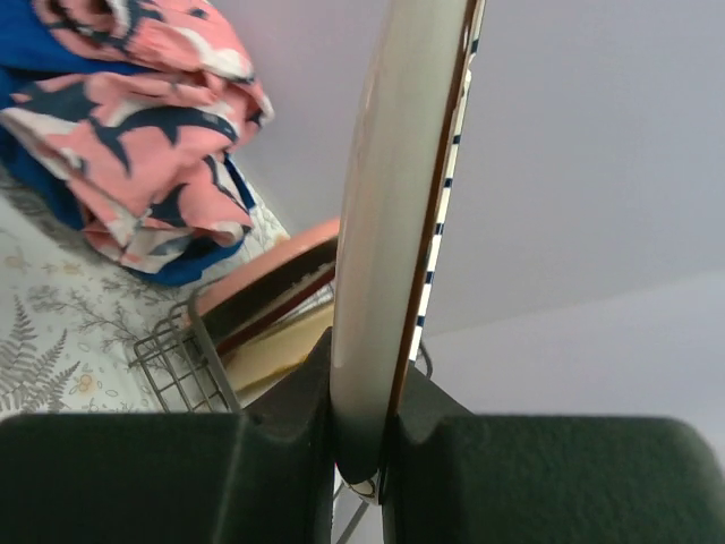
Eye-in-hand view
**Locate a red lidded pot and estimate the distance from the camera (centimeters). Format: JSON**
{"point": null, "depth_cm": null}

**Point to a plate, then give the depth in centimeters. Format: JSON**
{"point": [397, 227], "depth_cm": 7.0}

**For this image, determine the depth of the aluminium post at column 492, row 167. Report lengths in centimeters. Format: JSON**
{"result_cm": null}

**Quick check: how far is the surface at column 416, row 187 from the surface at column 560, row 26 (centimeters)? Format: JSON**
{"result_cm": 50.5}

